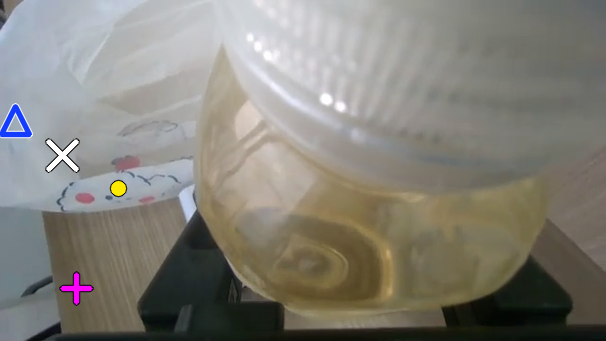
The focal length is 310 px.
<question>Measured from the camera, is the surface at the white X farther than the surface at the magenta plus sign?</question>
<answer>Yep</answer>
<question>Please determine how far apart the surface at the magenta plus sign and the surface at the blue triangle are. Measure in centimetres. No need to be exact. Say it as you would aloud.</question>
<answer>Seventeen centimetres</answer>
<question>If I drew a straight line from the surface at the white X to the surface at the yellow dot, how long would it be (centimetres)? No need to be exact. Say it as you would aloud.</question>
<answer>Nine centimetres</answer>
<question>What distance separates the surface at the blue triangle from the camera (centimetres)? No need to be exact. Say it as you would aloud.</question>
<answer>Twenty-nine centimetres</answer>
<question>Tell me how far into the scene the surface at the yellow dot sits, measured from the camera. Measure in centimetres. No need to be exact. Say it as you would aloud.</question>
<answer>Twenty-eight centimetres</answer>
